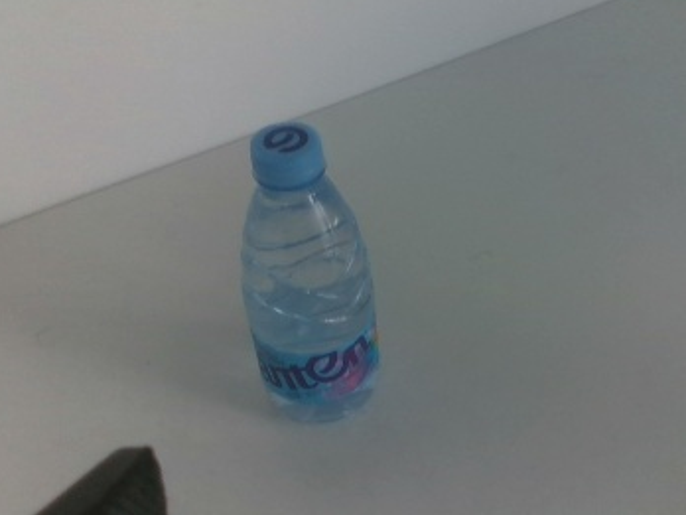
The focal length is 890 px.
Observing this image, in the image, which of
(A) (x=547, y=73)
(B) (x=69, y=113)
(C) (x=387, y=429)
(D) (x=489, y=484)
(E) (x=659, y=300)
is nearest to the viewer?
(D) (x=489, y=484)

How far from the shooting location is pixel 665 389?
1.516 ft

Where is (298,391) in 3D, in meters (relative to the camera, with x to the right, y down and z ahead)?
(-0.022, 0.068, 0.458)

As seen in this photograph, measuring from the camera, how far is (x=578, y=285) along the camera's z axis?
0.53 metres

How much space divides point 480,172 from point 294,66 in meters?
0.17

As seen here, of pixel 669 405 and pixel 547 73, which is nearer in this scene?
pixel 669 405

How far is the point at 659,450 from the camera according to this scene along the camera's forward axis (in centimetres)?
43.5

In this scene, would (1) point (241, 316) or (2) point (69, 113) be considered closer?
(1) point (241, 316)

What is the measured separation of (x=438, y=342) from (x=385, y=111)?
0.816 ft

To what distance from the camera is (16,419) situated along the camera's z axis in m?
0.51

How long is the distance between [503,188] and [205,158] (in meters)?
0.22

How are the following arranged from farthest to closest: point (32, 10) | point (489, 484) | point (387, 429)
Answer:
1. point (32, 10)
2. point (387, 429)
3. point (489, 484)

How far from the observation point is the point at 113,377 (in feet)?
1.71

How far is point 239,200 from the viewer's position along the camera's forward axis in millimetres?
632

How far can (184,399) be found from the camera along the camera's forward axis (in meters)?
0.50

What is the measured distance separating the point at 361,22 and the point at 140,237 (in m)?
0.23

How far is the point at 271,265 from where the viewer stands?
413mm

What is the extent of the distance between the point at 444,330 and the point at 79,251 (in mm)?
255

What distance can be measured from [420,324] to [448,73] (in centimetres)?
28.1

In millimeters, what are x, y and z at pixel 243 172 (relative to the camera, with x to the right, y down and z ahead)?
(-72, -61, 656)

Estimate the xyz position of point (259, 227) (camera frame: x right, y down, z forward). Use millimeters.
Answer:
(-38, -13, 408)

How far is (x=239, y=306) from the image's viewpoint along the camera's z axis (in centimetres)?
55.2

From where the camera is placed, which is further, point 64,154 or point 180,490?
point 64,154
